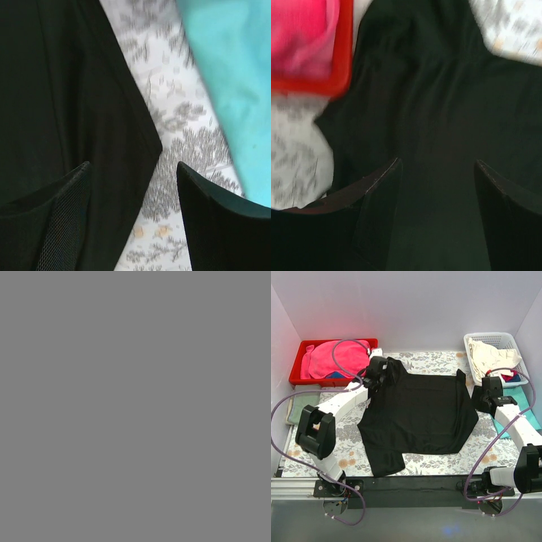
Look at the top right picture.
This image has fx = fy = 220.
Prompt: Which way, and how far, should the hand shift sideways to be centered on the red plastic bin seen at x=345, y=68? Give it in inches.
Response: 3.1 inches left

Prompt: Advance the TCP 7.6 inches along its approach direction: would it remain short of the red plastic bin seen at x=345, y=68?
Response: No

